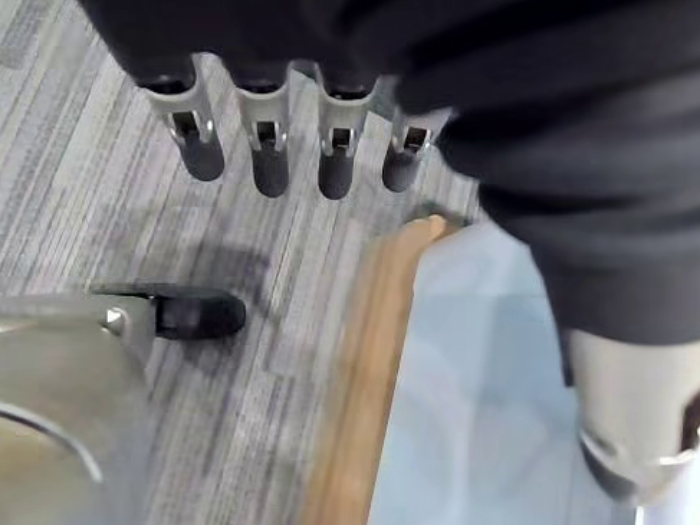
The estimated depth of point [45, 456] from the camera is 0.135 meters.
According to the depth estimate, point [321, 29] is 0.072 meters from the camera.
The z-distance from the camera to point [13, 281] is 0.488 meters.
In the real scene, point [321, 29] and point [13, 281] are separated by 0.564 meters, point to point.
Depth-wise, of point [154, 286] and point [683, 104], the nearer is point [683, 104].
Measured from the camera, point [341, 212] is 0.657 meters away.
